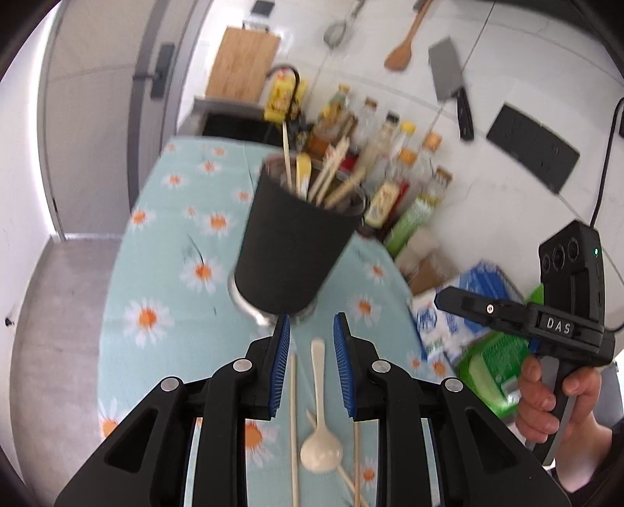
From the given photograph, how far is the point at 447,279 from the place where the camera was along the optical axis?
13.94 inches

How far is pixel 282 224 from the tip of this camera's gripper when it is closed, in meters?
0.092

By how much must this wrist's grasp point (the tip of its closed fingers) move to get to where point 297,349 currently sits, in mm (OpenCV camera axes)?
(-19, 67, 135)

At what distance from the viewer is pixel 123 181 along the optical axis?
964 mm

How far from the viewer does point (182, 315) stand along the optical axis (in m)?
0.238

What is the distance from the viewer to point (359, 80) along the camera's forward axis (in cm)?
63.7

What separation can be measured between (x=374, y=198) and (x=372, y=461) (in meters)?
0.428

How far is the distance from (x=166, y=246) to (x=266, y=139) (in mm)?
907

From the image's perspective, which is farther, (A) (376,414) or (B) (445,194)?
(B) (445,194)

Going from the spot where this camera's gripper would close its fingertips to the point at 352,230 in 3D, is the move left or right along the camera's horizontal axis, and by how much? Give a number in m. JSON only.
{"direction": "right", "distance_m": 0.035}

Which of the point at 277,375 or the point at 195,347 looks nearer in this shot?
the point at 277,375

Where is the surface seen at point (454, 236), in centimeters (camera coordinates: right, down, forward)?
(26.8, -4.7, 40.0)

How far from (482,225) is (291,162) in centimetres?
34.1

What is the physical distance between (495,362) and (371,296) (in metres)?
0.234

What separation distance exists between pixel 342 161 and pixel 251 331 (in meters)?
0.484

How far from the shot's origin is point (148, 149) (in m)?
0.911

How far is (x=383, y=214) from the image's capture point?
457 mm

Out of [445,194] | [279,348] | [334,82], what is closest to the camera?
[279,348]

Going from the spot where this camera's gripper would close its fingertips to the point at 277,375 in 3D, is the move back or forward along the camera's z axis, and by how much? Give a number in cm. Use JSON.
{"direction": "back", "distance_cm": 4.8}

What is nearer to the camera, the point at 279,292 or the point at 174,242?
the point at 279,292

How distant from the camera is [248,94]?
0.878 m

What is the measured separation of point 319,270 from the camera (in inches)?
9.23

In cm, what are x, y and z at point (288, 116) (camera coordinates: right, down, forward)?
(-11.0, -62.8, 91.1)

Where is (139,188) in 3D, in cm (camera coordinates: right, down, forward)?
(-96.5, -39.9, 104.0)

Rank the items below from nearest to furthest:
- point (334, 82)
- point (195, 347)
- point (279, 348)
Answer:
1. point (279, 348)
2. point (195, 347)
3. point (334, 82)

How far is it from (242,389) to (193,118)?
0.965 m

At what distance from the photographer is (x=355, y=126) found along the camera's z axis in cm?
53.7
